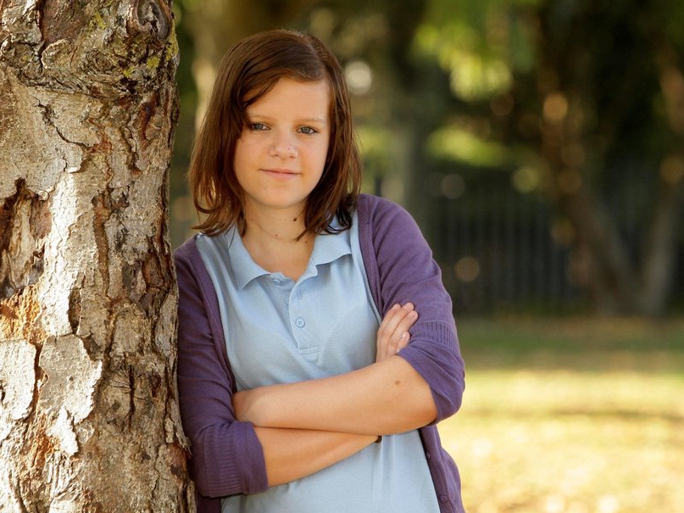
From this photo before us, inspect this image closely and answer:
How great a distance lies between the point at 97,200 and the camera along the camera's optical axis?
4.34 m

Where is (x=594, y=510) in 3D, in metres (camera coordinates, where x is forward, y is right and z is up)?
(10.50, 1.29, -1.29)

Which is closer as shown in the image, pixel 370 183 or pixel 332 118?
pixel 332 118

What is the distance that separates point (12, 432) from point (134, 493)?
11.9 inches

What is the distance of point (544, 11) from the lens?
2511 cm

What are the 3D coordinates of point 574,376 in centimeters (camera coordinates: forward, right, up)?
(1788, 201, -104)

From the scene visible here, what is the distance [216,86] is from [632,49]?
74.0 ft

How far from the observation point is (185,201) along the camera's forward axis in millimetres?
27512

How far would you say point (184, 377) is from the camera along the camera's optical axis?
183 inches

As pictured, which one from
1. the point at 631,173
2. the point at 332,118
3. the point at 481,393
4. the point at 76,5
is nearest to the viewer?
the point at 76,5

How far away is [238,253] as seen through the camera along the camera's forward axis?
492 cm

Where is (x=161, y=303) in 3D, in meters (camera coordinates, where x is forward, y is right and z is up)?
(4.53, -0.40, -0.10)

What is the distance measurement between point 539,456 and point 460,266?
53.4 feet

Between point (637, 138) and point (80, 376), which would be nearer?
point (80, 376)

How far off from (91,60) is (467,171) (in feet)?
80.7

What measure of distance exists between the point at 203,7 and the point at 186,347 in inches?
404

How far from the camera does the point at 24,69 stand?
4.14 metres

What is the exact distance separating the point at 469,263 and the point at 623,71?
353 centimetres

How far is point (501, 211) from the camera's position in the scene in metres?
28.5

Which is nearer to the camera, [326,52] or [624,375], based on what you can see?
[326,52]

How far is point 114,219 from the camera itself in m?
4.39

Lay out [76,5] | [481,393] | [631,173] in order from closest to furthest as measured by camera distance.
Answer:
[76,5] < [481,393] < [631,173]

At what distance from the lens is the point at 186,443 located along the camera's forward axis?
4.53 metres
